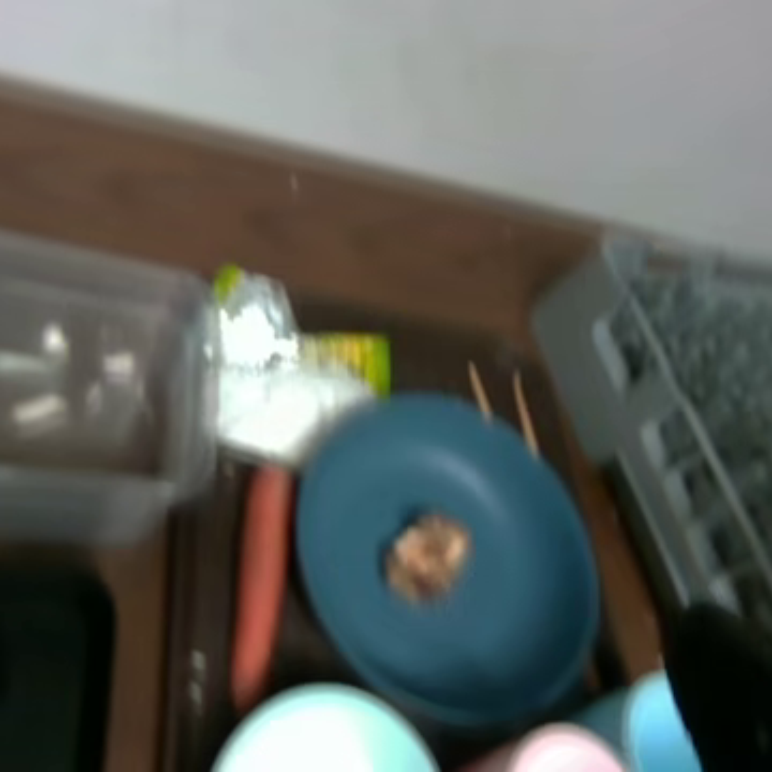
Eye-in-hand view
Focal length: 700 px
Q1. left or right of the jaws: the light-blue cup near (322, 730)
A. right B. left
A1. B

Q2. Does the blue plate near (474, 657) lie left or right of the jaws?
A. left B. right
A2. B

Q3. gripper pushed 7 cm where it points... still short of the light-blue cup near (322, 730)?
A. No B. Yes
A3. B

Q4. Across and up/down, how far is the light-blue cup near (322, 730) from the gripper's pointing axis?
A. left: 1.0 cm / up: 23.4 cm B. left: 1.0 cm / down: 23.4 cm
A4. B

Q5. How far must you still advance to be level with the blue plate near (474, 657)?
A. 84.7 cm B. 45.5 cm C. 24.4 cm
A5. C

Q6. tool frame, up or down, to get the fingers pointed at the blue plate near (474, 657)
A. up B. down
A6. B

